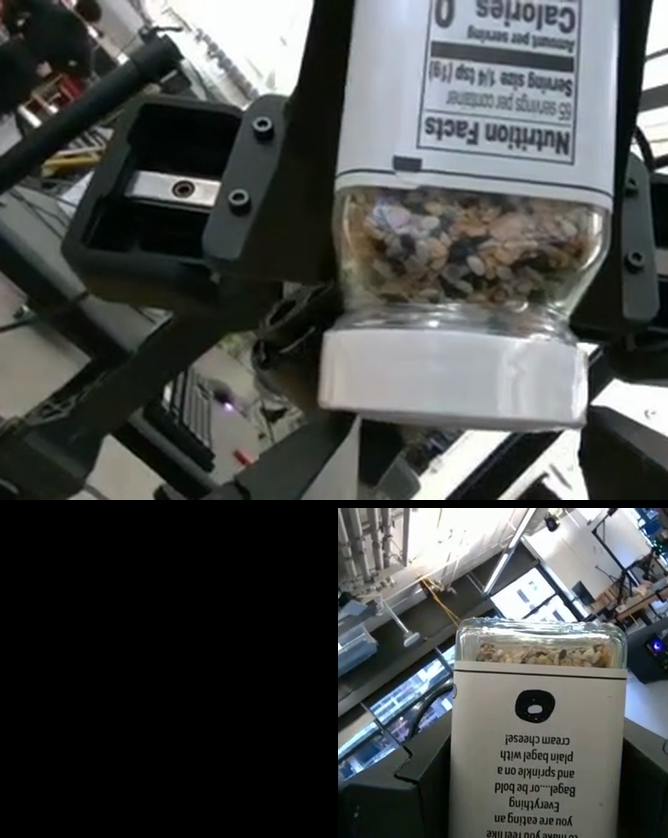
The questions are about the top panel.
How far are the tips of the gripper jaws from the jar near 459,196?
4.5 cm.
